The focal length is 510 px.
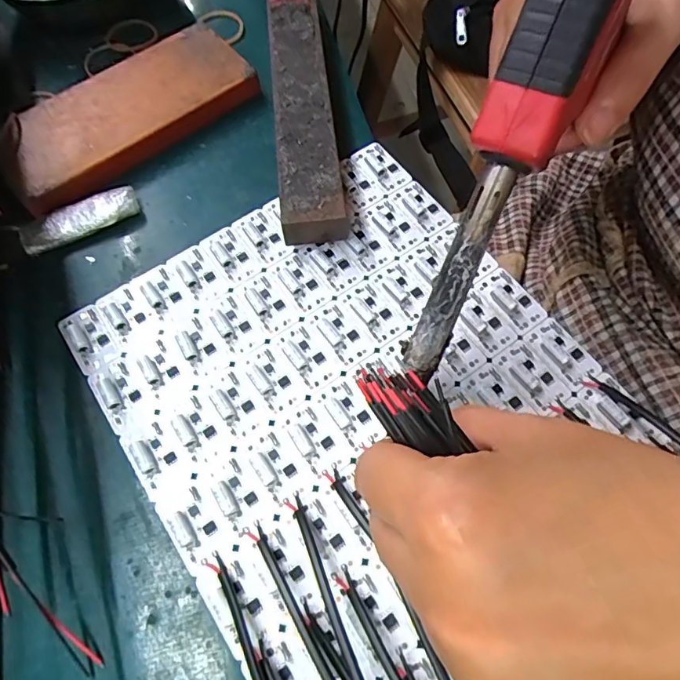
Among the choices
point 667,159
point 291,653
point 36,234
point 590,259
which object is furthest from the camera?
point 590,259

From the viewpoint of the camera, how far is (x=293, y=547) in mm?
210

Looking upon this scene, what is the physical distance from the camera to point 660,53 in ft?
0.654

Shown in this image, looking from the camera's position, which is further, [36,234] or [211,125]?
[211,125]

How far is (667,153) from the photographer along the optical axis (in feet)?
0.730

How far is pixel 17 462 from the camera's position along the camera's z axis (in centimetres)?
22.7

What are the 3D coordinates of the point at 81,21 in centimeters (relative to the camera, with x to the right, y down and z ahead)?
(-16.8, -20.6, 32.6)

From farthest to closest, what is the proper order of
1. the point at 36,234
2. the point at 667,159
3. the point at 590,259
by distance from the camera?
the point at 590,259
the point at 36,234
the point at 667,159

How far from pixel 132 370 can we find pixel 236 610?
0.116 meters

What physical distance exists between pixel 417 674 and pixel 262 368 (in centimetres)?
13.8

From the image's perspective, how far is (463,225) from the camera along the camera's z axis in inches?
7.64

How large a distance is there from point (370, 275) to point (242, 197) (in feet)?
0.287

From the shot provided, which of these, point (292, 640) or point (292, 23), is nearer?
point (292, 640)

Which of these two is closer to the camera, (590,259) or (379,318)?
(379,318)

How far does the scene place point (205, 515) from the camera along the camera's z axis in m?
0.215

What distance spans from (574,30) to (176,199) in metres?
0.206

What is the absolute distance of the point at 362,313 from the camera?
245 millimetres

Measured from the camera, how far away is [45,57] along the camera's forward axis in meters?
0.316

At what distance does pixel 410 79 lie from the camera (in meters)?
1.177

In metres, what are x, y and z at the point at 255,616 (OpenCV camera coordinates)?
(-0.033, 0.108, 0.200)

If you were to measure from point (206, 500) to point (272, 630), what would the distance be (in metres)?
0.057

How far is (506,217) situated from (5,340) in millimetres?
324

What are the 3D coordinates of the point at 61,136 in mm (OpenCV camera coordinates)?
(-153, -113, 279)
